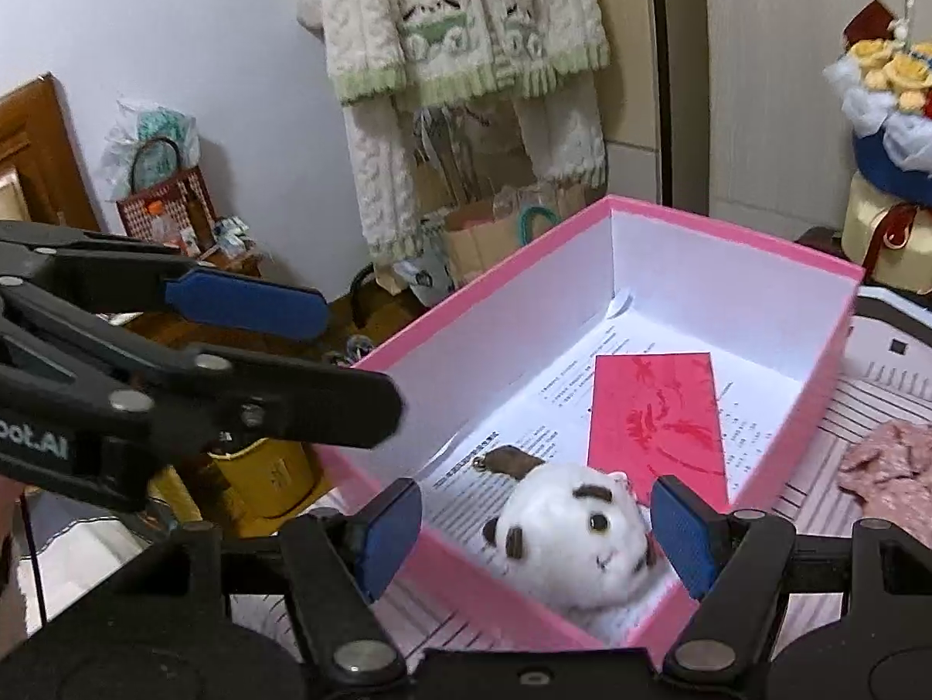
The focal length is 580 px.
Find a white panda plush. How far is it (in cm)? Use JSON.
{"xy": [583, 539], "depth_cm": 25.5}
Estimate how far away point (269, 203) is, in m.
1.427
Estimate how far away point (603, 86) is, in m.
1.203
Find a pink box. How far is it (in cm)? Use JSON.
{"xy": [479, 296], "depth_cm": 36.6}
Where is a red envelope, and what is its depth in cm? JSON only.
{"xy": [652, 416], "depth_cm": 39.7}
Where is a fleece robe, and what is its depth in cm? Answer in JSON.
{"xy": [457, 2], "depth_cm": 86.6}
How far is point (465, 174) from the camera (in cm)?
158.6
